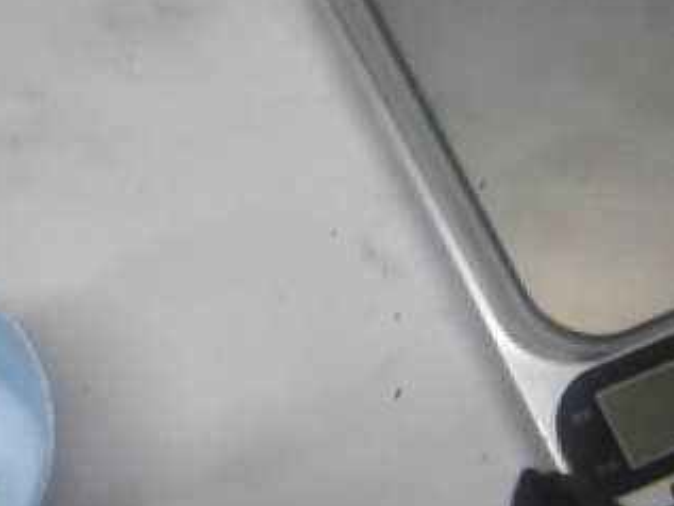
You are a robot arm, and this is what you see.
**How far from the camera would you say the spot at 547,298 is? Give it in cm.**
Roughly 27.0 cm.

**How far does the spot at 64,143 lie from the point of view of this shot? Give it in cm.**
30.4 cm from the camera.

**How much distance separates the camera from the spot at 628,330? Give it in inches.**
It's 10.7 in away.

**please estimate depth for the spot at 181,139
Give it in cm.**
It's 30.9 cm away.

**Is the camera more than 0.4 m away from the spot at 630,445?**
no

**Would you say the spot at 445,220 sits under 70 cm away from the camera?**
yes

